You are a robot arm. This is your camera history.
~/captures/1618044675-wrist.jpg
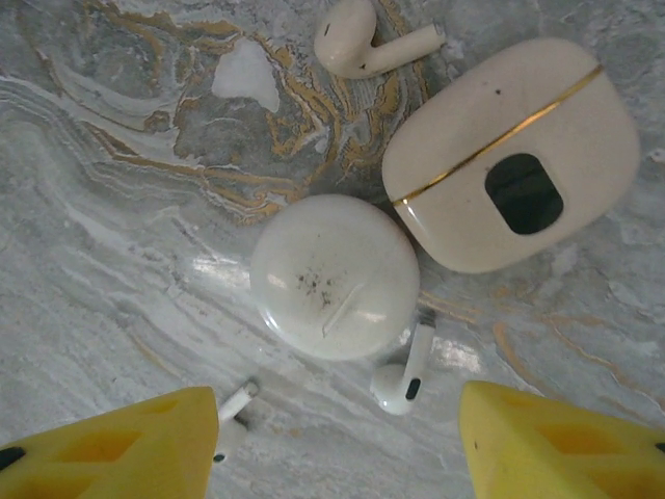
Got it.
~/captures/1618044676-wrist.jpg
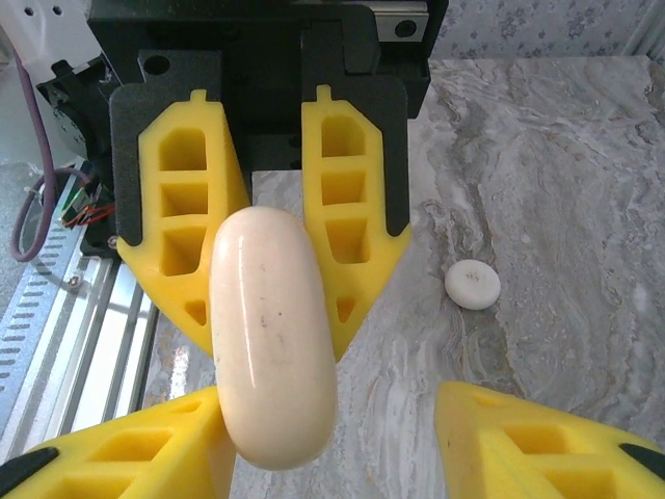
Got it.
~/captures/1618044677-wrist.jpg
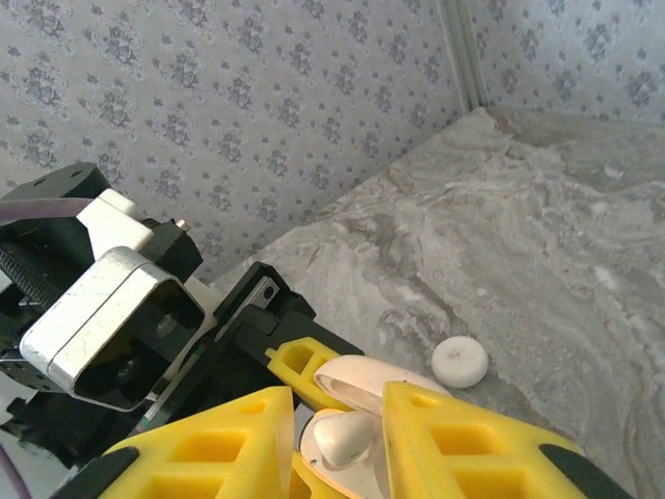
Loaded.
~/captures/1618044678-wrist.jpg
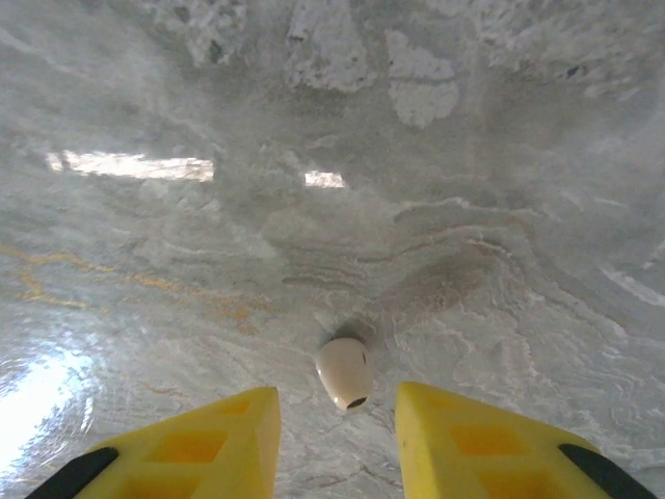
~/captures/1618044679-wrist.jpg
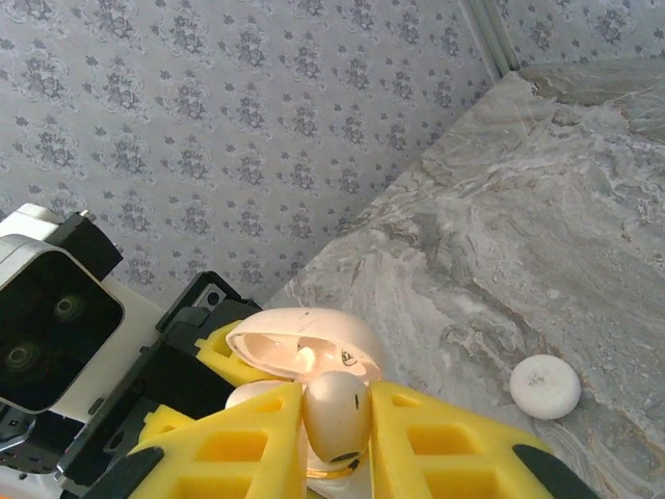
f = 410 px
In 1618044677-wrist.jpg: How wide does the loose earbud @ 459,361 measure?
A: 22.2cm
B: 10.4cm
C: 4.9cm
C: 4.9cm
